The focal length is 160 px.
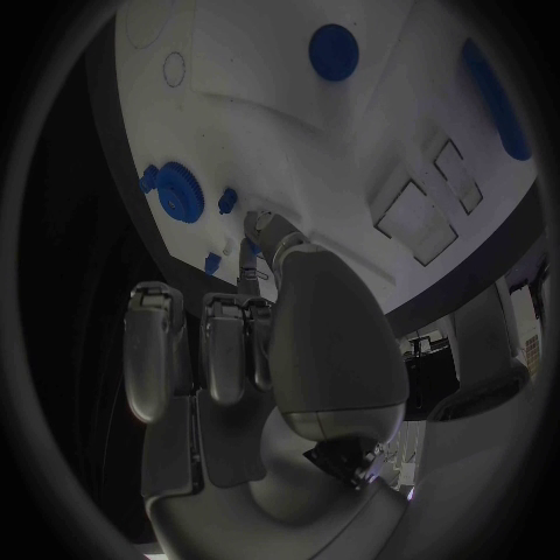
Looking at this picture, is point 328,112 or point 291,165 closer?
point 328,112

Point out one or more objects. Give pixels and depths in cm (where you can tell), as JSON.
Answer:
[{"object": "long blue cylinder", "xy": [495, 98]}, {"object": "blue gear", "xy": [181, 190], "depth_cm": 13.2}]

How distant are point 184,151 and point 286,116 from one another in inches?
3.85

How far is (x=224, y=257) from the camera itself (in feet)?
0.736

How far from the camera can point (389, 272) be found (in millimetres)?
153

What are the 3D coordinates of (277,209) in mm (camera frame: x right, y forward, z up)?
(0, 138, 52)

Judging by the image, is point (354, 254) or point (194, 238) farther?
point (194, 238)

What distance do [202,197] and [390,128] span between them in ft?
0.567

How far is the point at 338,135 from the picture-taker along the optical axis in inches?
2.92

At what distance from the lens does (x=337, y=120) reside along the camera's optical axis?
68mm

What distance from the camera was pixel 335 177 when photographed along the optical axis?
105 millimetres

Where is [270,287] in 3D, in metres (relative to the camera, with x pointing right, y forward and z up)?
(-0.010, 0.240, -0.010)

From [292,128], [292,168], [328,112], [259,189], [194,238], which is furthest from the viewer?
[194,238]

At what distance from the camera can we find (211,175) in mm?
130

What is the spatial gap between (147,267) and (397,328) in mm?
836

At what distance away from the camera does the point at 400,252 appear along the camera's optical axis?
129mm

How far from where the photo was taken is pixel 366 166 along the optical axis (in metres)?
0.090
